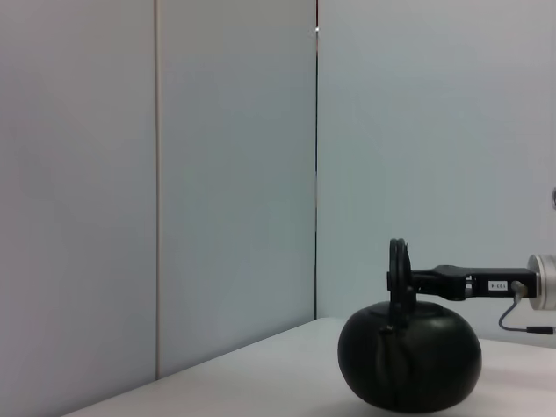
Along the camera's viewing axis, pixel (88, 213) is 57.2 centimetres out.
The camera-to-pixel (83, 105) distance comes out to 56.7 centimetres.
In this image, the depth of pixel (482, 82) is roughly 84.8 centimetres.
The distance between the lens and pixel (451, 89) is 87.1 centimetres.
